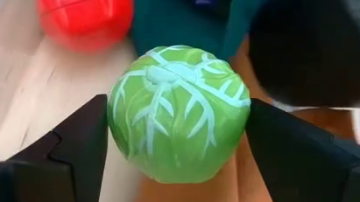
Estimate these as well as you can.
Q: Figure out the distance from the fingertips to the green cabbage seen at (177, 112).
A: 1.9 cm
